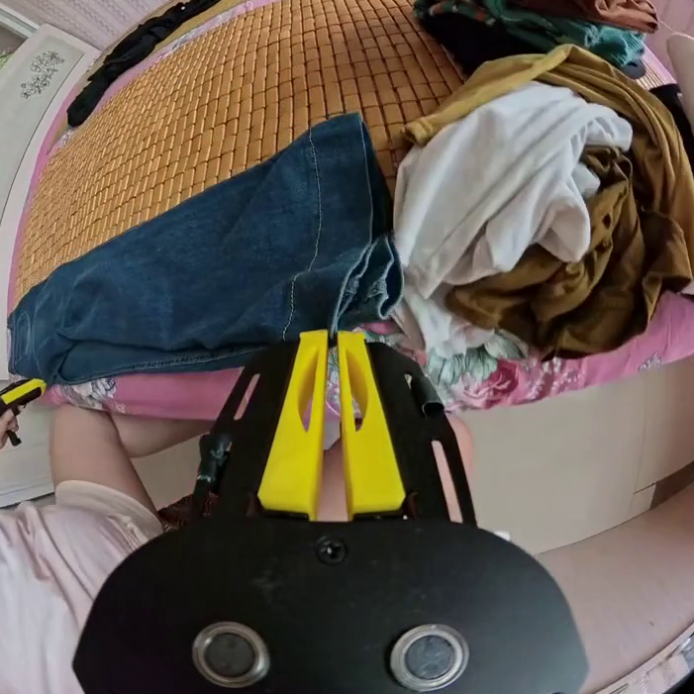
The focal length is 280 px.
Which one is more in the foreground, the spot at column 209, row 112 or the spot at column 463, row 212? Return JSON.
=> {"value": "spot at column 463, row 212"}
Between the spot at column 376, row 484 and the spot at column 254, row 97, how much farther out is the latter in cm? Return JSON.
=> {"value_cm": 24.5}
what's the real distance the spot at column 254, row 97 to the spot at column 129, row 536
Answer in cm. Return JSON.
=> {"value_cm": 70.9}
Distance, the spot at column 463, row 212 to the spot at column 376, row 484 in cm? Return JSON.
=> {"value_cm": 19.3}
How far would I have to move to get from the spot at column 465, row 215 to the spot at column 381, row 104 in a straight line in cm? Return JSON.
=> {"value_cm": 22.4}
